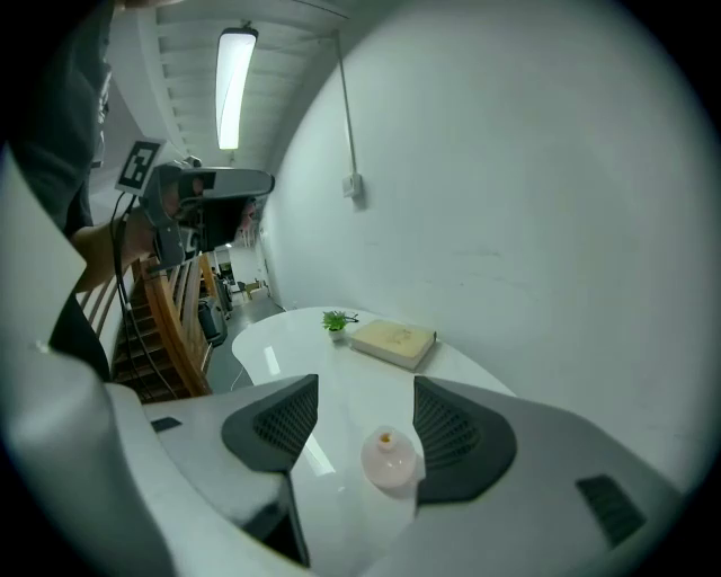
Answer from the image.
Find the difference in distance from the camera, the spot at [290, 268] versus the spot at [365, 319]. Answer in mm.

1201

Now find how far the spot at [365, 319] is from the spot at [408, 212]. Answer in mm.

458

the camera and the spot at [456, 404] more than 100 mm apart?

no

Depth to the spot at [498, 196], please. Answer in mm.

300

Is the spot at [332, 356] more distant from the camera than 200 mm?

yes

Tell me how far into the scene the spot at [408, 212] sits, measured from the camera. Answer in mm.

518

